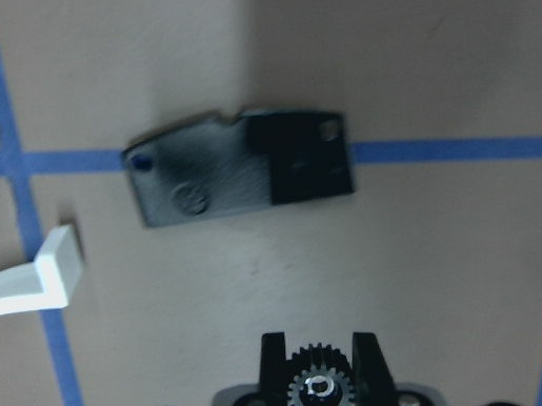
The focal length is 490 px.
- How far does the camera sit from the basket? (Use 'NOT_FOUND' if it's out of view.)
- NOT_FOUND
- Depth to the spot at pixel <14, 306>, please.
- 207 millimeters
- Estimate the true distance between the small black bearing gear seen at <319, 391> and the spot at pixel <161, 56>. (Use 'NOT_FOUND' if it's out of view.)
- 131 millimeters
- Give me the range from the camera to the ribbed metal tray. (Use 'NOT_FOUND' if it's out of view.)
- NOT_FOUND
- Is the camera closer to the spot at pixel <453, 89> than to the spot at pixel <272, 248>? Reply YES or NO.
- YES
